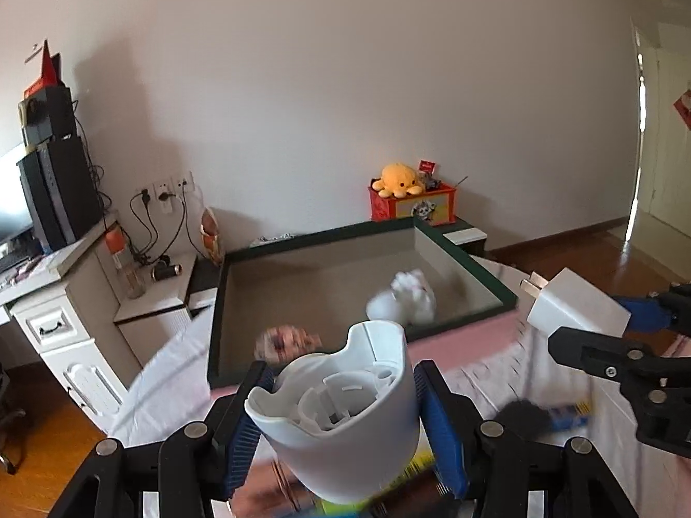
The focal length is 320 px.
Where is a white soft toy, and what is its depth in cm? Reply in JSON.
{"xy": [406, 302], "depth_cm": 30.4}
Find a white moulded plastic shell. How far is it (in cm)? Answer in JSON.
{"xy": [340, 457], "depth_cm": 8.4}
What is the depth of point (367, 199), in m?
1.395
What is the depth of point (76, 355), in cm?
76.3
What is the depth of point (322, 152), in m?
1.240
